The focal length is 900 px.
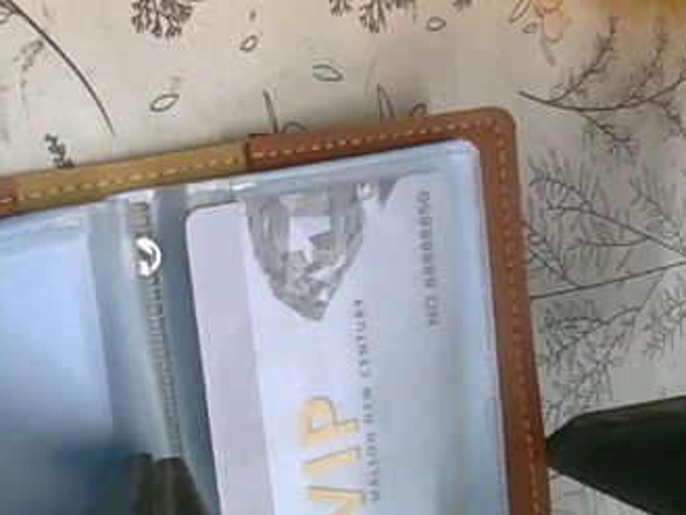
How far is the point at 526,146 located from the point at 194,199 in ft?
0.331

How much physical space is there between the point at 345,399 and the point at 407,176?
0.042 metres

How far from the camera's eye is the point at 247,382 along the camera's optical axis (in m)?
0.152

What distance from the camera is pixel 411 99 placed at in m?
0.193

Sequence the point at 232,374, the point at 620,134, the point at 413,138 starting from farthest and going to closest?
the point at 620,134
the point at 413,138
the point at 232,374

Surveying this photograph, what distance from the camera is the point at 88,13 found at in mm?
139

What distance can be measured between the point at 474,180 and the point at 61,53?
0.265ft

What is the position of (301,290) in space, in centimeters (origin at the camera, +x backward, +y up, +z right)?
(-15.7, -0.6, -0.8)

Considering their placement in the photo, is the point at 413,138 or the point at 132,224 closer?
the point at 132,224

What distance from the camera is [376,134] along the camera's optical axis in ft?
0.554

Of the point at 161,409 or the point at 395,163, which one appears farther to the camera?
the point at 395,163

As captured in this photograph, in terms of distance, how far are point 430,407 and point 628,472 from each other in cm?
4.8

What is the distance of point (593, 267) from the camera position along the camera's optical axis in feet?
0.804

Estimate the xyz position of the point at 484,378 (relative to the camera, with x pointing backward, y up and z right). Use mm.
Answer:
(-179, -24, 26)

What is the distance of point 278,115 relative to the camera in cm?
16.8

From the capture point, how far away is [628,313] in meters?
0.259

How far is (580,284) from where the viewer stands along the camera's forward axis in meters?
0.241

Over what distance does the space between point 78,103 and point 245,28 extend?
0.037 m

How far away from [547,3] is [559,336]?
0.259 ft

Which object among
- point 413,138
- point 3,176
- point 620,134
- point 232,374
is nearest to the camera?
point 3,176

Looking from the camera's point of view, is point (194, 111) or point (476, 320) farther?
point (476, 320)

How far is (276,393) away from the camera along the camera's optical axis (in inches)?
6.09

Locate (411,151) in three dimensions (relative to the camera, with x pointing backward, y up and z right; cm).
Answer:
(-17.0, 1.9, 1.1)
